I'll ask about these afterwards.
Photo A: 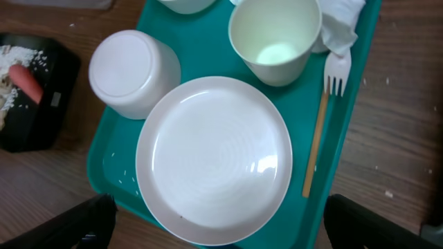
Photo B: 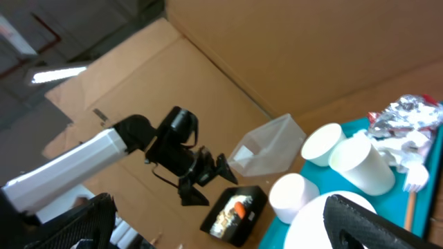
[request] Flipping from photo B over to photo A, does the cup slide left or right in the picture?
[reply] left
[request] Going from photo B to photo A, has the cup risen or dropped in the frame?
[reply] risen
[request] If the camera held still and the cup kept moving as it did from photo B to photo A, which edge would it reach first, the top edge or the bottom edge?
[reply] the top edge
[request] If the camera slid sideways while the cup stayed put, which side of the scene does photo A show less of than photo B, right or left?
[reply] left
